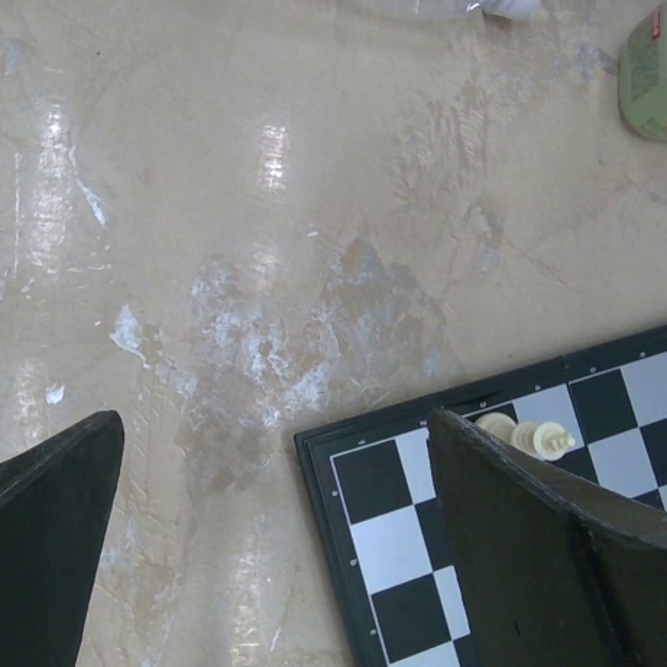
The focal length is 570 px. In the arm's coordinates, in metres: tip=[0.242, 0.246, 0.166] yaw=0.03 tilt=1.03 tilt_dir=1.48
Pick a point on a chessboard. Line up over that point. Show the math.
Chessboard: pixel (641, 401)
Spot straight below the gripper: (218, 431)
Offset right in the image: about 0.240 m
Offset up in the image: about 0.016 m
Image right, in the arm's axes = (cos(yaw), sin(yaw)) = (cos(0.03), sin(0.03)) = (1.000, 0.030)
Image up, in the arm's axes = (-sin(yaw), cos(yaw)) = (-0.030, 1.000)
Move = offset right * image right + offset up * image up = 0.240 * (1.000, 0.030) + 0.016 * (-0.030, 1.000) = (0.240, 0.023) m
Target = tip + move = (0.242, 0.246) + (0.240, 0.023) = (0.482, 0.269) m
Length of the move = sqrt(0.240^2 + 0.023^2) = 0.241 m
Lined up already (within 0.02 m)? 0.241 >= 0.02, so no
